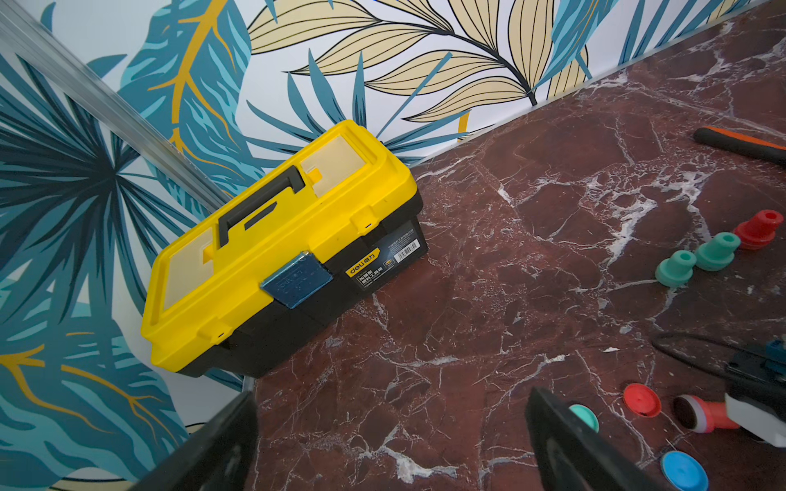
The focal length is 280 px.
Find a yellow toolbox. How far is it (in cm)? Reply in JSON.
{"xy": [317, 234], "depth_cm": 31.4}
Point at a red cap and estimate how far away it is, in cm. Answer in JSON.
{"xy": [640, 397], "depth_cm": 26.2}
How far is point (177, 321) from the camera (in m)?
0.300
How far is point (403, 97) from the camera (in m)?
0.513
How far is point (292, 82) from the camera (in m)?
0.464
